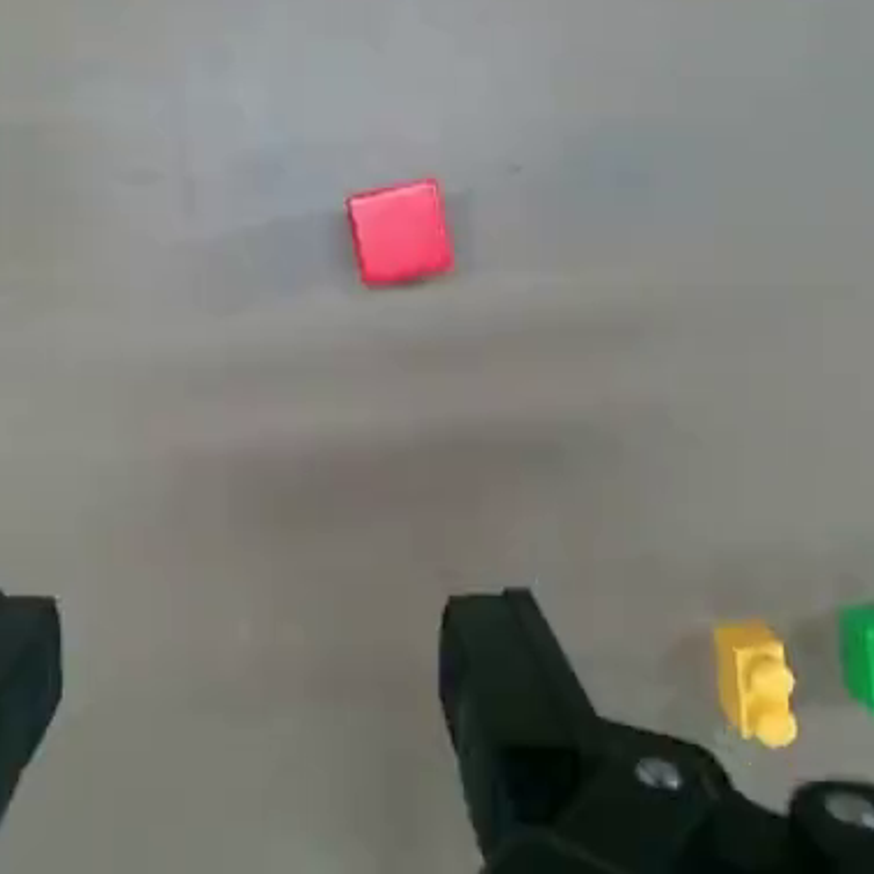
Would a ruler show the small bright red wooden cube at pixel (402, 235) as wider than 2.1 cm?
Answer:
yes
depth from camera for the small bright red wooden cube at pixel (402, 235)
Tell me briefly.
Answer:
Maybe 49 cm.
